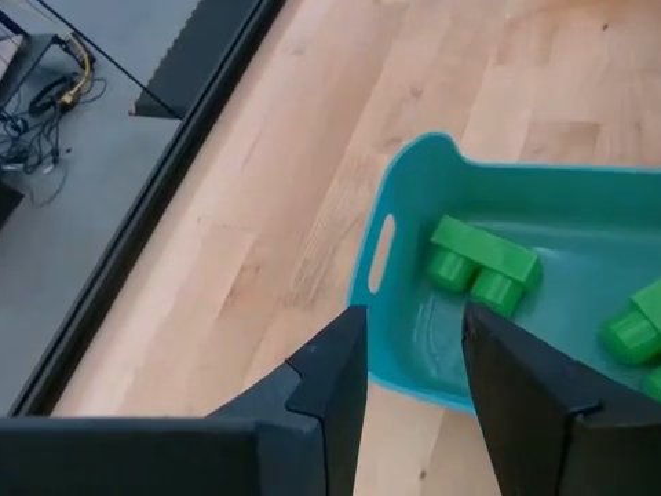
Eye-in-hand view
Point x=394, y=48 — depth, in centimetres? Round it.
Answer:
~40cm
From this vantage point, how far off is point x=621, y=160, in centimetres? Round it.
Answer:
~27cm
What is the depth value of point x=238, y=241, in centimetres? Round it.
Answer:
~38cm
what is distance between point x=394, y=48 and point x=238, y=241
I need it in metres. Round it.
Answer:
~0.22m
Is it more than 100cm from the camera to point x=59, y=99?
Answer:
yes
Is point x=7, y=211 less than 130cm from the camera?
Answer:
no
